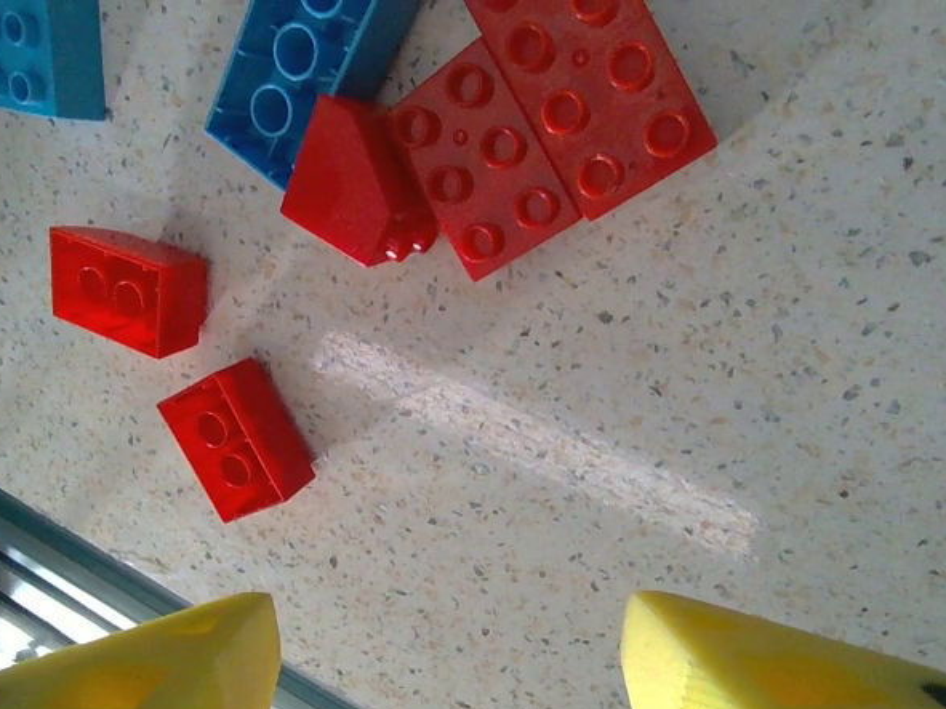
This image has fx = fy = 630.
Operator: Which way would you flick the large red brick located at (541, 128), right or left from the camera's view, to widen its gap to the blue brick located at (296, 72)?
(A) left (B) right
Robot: B
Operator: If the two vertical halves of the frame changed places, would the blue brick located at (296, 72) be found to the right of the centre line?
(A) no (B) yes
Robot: B
